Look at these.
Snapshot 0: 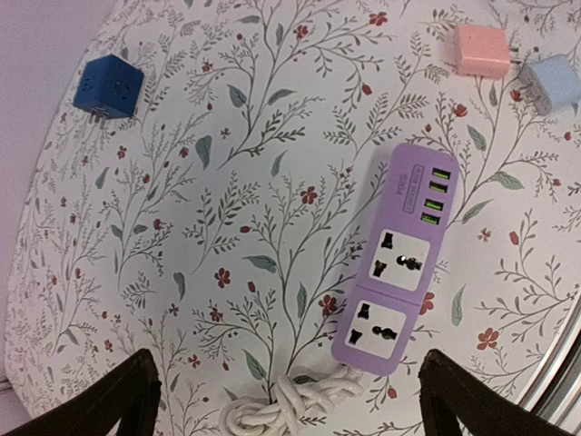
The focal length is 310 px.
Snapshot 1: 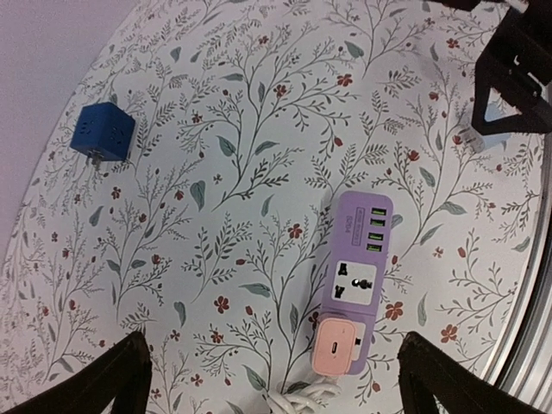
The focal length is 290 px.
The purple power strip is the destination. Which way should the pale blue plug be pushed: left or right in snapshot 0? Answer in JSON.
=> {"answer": "left"}
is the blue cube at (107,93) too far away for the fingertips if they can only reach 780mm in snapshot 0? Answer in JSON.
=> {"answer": false}
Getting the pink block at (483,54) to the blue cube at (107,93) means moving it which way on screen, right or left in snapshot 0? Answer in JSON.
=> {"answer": "left"}
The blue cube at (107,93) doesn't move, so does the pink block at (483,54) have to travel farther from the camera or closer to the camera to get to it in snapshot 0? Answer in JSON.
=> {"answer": "farther"}
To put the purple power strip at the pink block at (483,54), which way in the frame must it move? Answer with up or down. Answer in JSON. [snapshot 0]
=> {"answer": "up"}
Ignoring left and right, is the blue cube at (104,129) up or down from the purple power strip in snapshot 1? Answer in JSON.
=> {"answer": "up"}
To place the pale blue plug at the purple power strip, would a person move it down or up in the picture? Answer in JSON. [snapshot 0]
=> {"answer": "down"}
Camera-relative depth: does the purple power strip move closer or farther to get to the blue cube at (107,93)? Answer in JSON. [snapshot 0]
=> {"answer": "farther"}
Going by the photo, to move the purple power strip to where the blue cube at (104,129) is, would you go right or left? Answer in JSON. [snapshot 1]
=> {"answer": "left"}
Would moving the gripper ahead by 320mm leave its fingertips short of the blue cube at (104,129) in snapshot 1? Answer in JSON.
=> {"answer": false}
